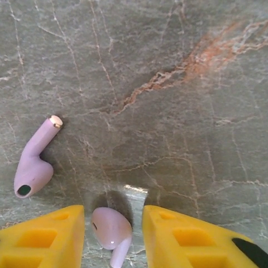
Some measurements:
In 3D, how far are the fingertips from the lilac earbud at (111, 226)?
0.3in
